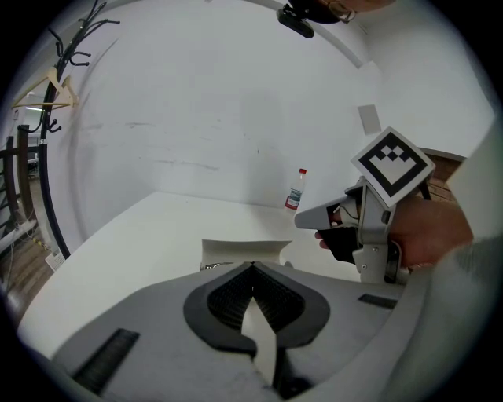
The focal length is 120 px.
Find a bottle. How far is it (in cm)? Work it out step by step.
Position in the image: (297, 186)
Edges: (290, 209), (303, 169)
Size in the image = √((303 − 290)² + (209 − 169)²) = 42 px
Real size ≈ 19.8 cm
Depth = focal length × real size / size in the image = 120 × 19.8 / 42 = 56.6 cm
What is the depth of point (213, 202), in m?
0.506
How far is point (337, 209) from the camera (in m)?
0.124
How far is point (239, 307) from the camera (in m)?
0.076
